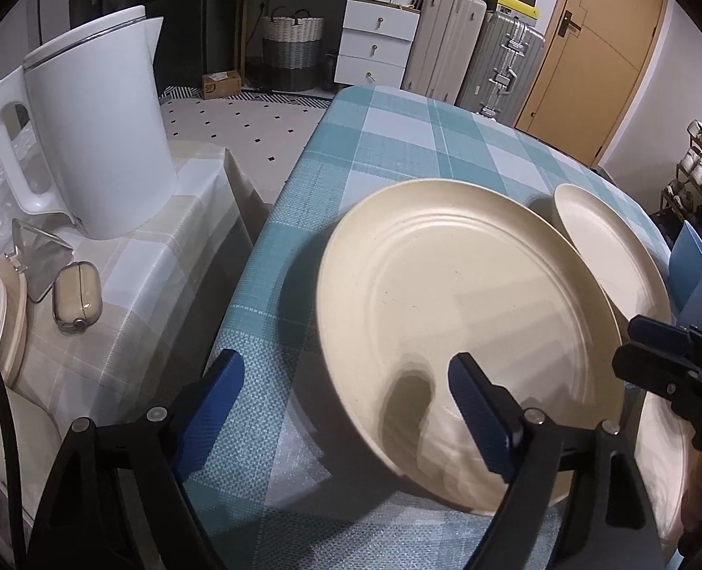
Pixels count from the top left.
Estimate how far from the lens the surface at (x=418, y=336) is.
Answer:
Roughly 14.2 cm.
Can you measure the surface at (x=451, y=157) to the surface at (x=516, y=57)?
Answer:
Roughly 134.6 cm.
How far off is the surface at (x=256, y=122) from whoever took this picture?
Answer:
Roughly 105.7 cm.
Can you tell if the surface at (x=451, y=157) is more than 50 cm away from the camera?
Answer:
No.
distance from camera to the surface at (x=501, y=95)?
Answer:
Roughly 112.1 cm.
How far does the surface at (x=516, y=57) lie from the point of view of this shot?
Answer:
Roughly 92.8 cm.
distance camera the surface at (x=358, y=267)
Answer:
Roughly 14.7 cm.
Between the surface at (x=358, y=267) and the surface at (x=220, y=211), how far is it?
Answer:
Roughly 26.8 cm.
